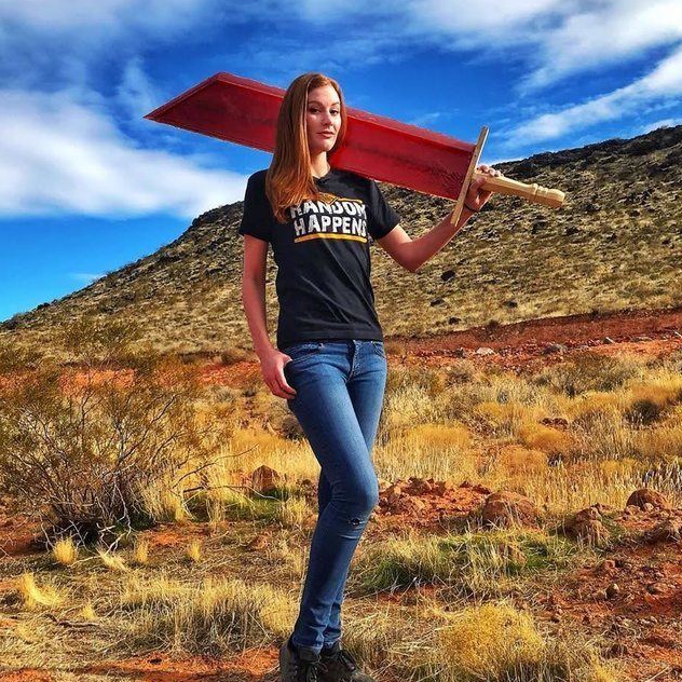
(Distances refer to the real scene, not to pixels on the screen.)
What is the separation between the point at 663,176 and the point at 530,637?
140 ft

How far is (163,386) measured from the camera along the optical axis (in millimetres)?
6581

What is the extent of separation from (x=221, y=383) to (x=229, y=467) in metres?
11.1

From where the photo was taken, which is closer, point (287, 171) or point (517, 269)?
point (287, 171)

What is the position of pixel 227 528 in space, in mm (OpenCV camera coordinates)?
(-906, 1486, 5556)

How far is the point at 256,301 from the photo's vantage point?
2.72m

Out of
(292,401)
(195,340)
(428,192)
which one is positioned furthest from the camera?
(195,340)

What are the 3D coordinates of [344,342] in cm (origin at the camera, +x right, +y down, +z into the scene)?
(1, 1, 260)

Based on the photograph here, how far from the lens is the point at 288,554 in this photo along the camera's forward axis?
462 cm

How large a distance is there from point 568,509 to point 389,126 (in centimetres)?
330

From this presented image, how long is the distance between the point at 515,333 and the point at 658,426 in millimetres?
13877

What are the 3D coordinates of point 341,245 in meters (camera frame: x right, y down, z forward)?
(0.00, -0.37, 2.67)

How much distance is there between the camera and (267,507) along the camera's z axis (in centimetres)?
591

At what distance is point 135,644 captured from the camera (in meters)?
3.50

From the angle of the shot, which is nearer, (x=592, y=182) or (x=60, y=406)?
(x=60, y=406)

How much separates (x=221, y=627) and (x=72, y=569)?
1.84m

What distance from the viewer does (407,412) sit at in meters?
11.2

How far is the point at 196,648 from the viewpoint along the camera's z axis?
135 inches

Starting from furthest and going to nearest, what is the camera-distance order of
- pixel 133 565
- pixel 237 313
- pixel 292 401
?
pixel 237 313
pixel 133 565
pixel 292 401

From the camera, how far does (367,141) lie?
120 inches

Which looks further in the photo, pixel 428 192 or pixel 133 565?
pixel 133 565

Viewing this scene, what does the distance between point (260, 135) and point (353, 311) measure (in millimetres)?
1116

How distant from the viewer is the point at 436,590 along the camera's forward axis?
400 centimetres
